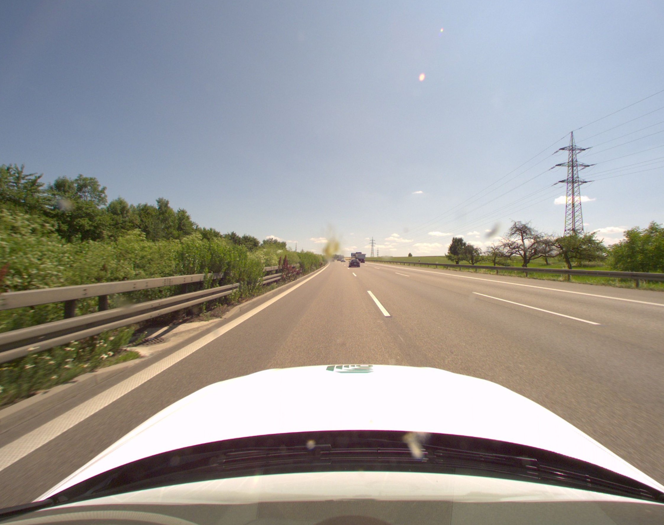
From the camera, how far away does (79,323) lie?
4.14m

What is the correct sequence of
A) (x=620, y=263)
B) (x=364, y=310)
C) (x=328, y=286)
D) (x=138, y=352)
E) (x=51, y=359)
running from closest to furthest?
(x=51, y=359) < (x=138, y=352) < (x=364, y=310) < (x=328, y=286) < (x=620, y=263)

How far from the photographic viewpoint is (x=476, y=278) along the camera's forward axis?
1955 cm

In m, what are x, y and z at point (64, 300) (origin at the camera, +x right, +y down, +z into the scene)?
(-3.78, 0.53, 4.29)

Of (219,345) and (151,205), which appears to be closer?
(219,345)

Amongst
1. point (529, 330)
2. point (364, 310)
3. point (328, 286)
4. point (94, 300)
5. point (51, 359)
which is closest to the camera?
point (51, 359)

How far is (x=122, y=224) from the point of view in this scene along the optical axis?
134 ft

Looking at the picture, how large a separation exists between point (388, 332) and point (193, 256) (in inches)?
214

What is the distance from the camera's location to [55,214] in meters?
32.1

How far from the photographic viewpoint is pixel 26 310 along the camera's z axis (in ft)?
14.5

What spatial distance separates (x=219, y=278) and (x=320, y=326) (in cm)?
420

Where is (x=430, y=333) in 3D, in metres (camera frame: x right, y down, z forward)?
(1.94, 1.37, 5.50)

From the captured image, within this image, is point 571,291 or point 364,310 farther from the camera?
point 571,291

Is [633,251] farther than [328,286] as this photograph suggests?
Yes

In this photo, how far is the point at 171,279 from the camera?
6.66 m

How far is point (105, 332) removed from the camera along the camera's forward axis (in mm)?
4626

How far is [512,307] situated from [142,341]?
30.3 feet

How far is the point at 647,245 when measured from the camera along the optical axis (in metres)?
27.2

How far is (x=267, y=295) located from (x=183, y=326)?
4.97 m

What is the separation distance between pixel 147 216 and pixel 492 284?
51660 millimetres

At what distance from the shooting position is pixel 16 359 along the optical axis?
140 inches

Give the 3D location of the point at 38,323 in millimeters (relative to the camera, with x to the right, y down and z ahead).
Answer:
(-3990, 823, 4141)

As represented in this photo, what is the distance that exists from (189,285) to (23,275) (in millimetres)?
3055
